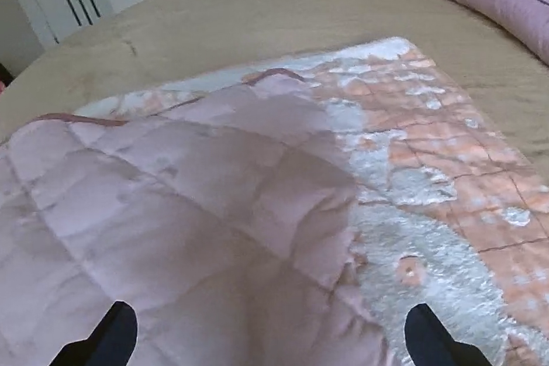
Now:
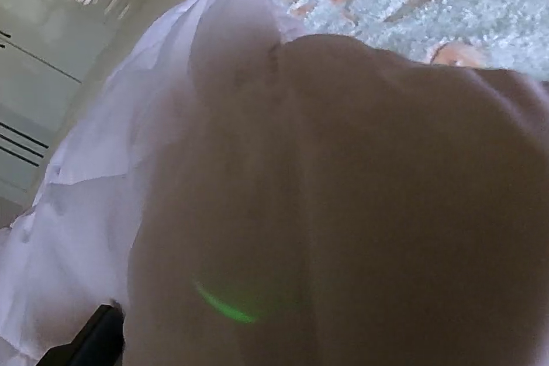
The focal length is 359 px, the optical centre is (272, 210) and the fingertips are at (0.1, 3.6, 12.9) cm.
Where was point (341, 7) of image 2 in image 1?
[390, 168]
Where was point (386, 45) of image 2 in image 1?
[388, 227]
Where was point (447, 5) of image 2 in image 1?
[438, 231]
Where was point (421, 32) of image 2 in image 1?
[411, 235]
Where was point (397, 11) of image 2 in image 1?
[413, 206]
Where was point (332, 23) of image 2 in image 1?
[376, 174]
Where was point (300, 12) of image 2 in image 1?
[365, 144]
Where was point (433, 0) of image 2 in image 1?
[435, 220]
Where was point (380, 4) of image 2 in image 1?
[410, 191]
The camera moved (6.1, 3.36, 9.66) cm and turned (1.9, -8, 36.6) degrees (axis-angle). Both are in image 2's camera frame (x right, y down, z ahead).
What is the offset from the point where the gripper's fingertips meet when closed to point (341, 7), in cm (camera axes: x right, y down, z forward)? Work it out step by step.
Match in image 1: (390, 168)
Lens distortion: too large to triangulate
Estimated depth ≈ 19.7 cm
Right of the camera ≈ 4.4 cm
Down from the camera ≈ -12.8 cm
From the fingertips = (right, down, depth) − fingertips = (4.4, -12.8, 19.7) − (0.1, 3.6, 12.9) = (4.3, -16.4, 6.8) cm
Would closing now pinch that exact spot? no
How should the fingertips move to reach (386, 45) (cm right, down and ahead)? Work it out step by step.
Match in image 1: (388, 227)
Lens distortion: too large to triangulate
Estimated depth ≈ 15.7 cm
Right of the camera ≈ 5.6 cm
Down from the camera ≈ -8.2 cm
From the fingertips = (right, down, depth) − fingertips = (5.6, -8.2, 15.7) − (0.1, 3.6, 12.9) = (5.5, -11.8, 2.8) cm
Would closing now pinch that exact spot? no
